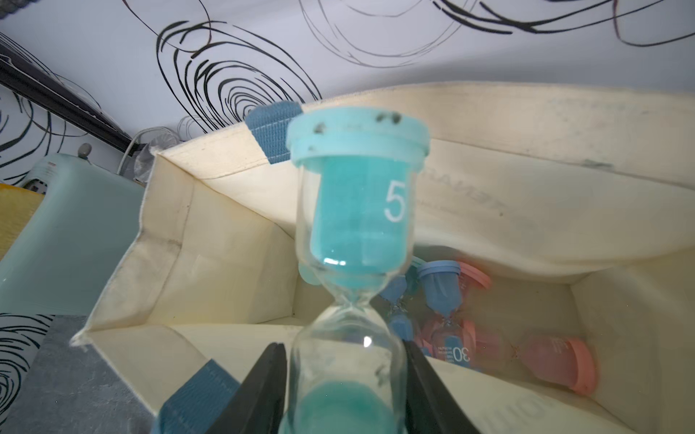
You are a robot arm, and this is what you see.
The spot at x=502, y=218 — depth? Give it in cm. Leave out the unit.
16.9

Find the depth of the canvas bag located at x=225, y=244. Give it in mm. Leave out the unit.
214

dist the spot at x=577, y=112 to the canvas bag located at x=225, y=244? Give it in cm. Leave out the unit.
24.0

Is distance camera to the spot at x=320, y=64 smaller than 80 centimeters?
yes

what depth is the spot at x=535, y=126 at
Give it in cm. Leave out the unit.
11.4

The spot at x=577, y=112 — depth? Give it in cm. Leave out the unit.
10.4

